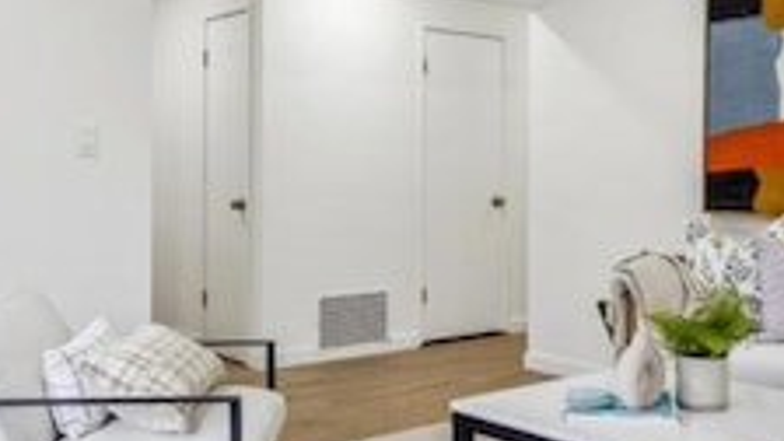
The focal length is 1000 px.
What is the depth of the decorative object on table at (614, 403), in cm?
287.5
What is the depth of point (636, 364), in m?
2.848
